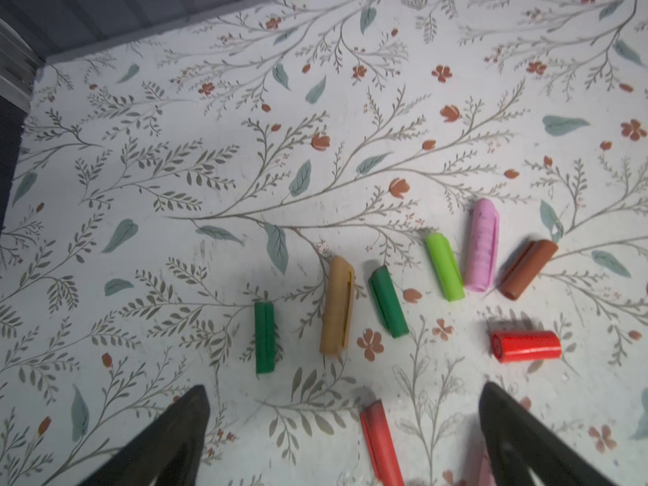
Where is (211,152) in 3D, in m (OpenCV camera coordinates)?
(-0.095, -0.072, 0.240)

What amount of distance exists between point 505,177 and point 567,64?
0.373 feet

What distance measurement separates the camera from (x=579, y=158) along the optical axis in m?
0.182

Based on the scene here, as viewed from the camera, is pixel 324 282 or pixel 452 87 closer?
pixel 324 282

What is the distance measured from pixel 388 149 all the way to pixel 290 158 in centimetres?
7.9

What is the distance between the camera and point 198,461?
9.1 cm

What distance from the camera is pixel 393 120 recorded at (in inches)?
8.61

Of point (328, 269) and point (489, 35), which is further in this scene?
point (489, 35)

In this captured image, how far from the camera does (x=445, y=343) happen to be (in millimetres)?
163

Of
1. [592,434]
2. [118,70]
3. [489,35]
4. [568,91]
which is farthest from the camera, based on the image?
[118,70]

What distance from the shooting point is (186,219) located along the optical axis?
8.80 inches

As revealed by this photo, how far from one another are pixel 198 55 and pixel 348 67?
0.504 ft

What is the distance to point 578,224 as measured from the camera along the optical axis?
16.9cm

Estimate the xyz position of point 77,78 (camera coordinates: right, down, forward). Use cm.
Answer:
(-25.3, -15.9, 30.0)

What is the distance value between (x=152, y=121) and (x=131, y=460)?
0.273 metres

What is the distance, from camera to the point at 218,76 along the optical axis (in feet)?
0.876

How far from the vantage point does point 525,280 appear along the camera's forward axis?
157 mm

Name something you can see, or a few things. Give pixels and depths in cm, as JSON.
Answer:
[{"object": "red cap", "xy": [380, 446], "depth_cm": 14.6}]
